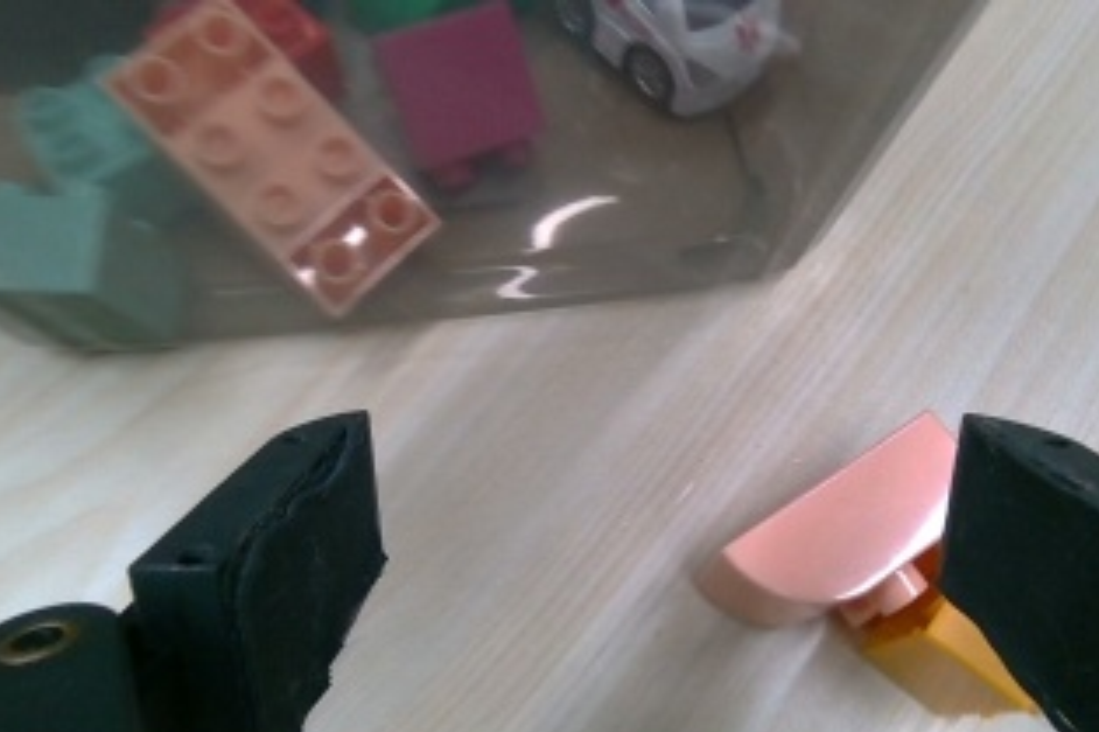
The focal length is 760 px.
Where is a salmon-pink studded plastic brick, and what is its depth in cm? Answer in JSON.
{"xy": [211, 89], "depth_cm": 15.7}
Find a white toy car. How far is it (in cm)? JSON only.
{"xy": [691, 47], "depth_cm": 18.3}
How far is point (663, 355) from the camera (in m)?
0.18
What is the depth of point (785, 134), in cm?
19.9
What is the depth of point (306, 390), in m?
0.17
